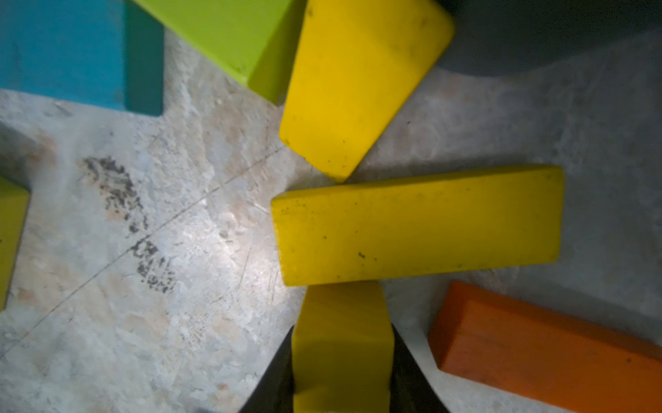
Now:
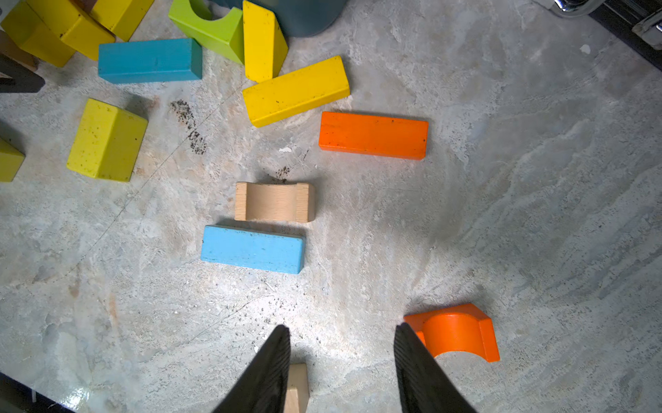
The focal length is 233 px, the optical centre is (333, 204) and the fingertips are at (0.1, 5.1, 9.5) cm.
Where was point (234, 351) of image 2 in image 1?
out of view
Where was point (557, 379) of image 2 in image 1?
out of view
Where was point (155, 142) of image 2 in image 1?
[53, 244]
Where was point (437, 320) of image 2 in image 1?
out of view
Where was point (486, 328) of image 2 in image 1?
out of view
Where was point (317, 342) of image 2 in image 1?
out of view
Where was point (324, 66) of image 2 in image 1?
[509, 191]
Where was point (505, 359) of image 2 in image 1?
out of view
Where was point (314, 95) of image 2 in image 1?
[461, 263]
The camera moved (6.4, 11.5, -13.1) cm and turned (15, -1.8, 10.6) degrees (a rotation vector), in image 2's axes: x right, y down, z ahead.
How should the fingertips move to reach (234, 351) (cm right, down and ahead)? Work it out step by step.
Match in image 1: out of view, so can't triangulate
Depth ≈ 20.9 cm
Right of the camera ≈ -9.0 cm
Down from the camera ≈ 12.4 cm
Offset = (right, down, depth) − fingertips = (-9.0, 12.4, 20.9) − (0.1, 5.1, 9.5) = (-9.1, 7.3, 11.4) cm
Is that point where the fingertips would close? no
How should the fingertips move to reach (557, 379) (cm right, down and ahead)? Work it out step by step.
Match in image 1: out of view, so can't triangulate
Depth ≈ 19.4 cm
Right of the camera ≈ 18.7 cm
Down from the camera ≈ 13.7 cm
Offset = (right, down, depth) − fingertips = (18.7, 13.7, 19.4) − (0.1, 5.1, 9.5) = (18.6, 8.6, 9.9) cm
Is that point where the fingertips would close? no
